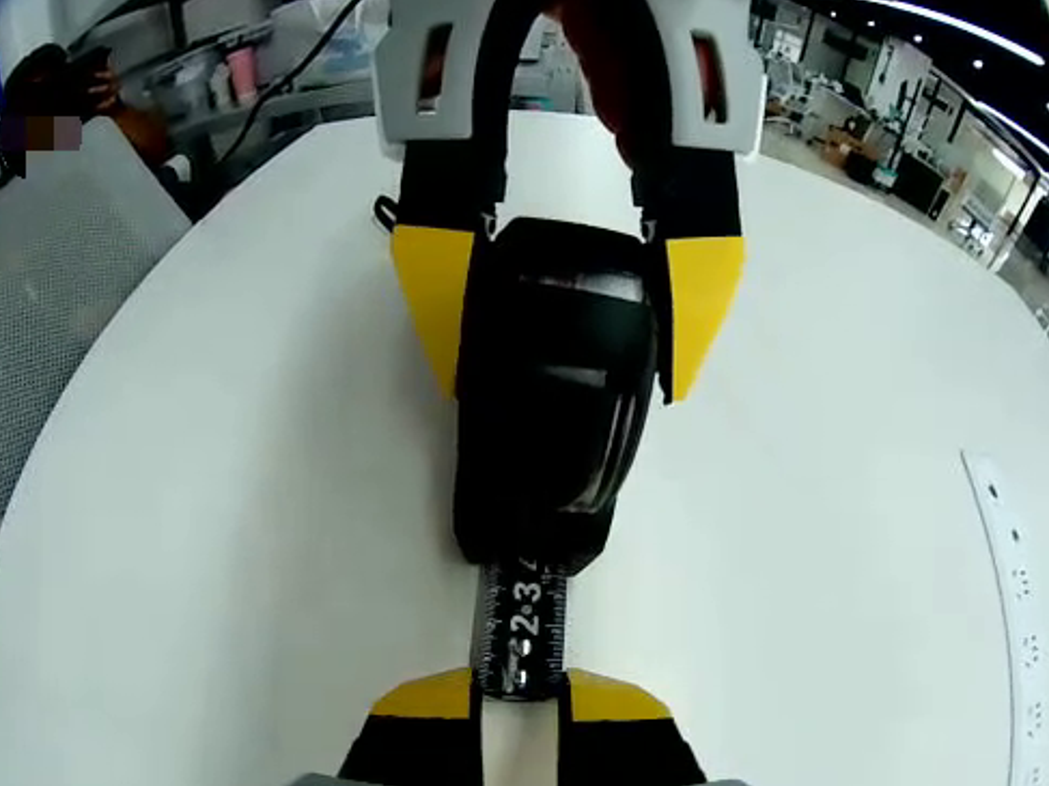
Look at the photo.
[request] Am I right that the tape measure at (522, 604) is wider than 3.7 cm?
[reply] No
